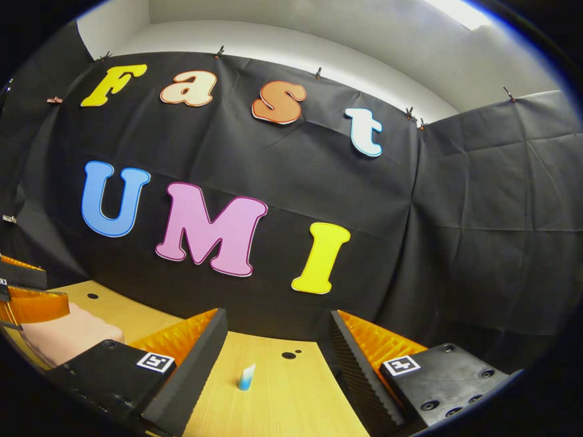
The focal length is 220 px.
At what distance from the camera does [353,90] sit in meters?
0.856

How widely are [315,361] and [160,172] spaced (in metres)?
0.994

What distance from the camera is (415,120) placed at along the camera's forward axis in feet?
3.074

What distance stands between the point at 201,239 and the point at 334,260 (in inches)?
19.66

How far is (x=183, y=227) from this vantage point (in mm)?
677

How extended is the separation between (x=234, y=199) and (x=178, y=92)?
59.7 cm

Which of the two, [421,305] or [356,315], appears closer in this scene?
[421,305]

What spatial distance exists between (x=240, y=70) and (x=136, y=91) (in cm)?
49.4

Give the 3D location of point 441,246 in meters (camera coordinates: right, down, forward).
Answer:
(0.580, 0.119, 0.672)

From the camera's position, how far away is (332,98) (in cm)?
81.0

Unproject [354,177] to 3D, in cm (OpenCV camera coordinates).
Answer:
(24.8, -18.2, 80.4)

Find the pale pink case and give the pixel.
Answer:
[66,335]

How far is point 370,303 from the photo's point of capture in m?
0.828

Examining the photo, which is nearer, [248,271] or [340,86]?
[248,271]

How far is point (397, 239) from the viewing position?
843 mm

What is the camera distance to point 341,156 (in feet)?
2.599

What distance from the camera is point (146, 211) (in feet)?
2.117
